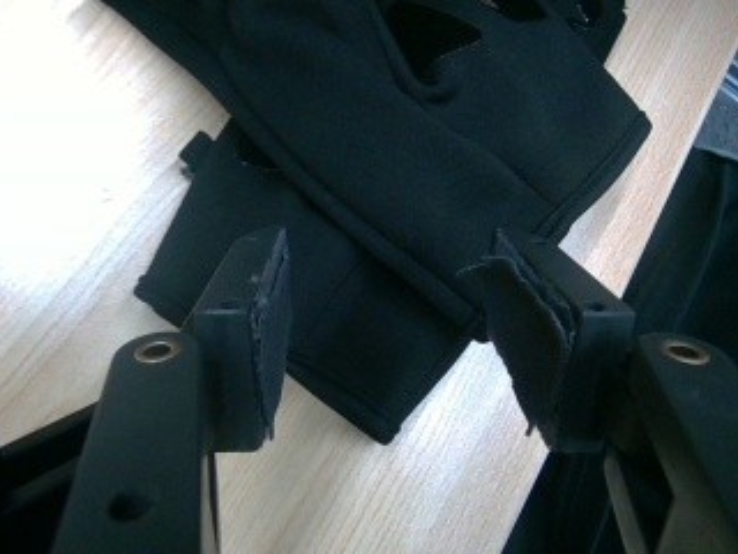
Please report the distance between the lens and the gloves near (420,128). Measure in millimeters. Number only.
=> 148
Determine whether the spot at (524,287) is positioned at a distance of less than 50 millimetres from the camera. True or false?
=> False.
Estimate the camera's range to the spot at (480,183). Measure in millimeters. Number only.
=> 150
depth from camera for the spot at (607,444)
Measure in millimeters. Number only.
=> 80
quick q: the spot at (84,393) farther from cam than the spot at (612,118)? True or false?
=> False.
Kindly provide the distance between the spot at (524,287) and the gloves near (420,128). Measure in millimeters. Number only.
=> 74
Report the depth value at the spot at (61,40). Measure in millimeters. Number only.
=> 150
